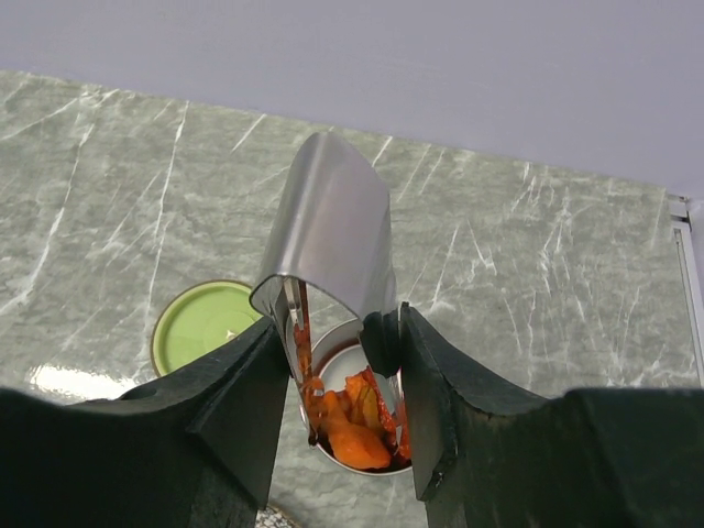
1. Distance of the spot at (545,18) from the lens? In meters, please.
0.354 meters.
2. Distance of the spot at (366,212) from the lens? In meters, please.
0.122 meters.
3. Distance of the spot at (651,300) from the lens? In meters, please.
0.434 meters.
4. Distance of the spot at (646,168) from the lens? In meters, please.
0.479 meters.
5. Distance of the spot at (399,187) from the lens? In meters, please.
0.471 meters.
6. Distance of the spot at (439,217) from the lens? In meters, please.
0.459 meters.
